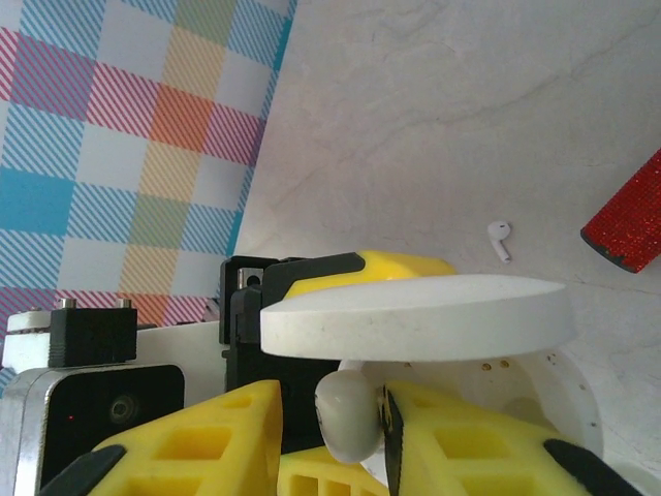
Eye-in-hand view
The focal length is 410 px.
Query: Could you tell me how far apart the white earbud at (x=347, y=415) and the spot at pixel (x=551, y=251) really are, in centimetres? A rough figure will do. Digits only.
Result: 27
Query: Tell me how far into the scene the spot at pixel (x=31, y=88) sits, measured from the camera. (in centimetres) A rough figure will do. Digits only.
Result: 54
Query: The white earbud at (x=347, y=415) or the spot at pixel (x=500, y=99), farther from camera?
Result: spot at pixel (x=500, y=99)
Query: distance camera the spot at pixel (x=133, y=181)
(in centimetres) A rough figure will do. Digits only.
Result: 64
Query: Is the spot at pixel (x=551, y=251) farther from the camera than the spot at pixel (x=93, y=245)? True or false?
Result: false
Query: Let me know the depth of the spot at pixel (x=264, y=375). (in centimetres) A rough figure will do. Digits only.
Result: 14
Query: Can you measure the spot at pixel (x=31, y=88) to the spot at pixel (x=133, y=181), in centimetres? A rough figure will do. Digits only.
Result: 17
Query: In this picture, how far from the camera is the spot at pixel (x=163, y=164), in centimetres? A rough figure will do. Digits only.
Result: 66
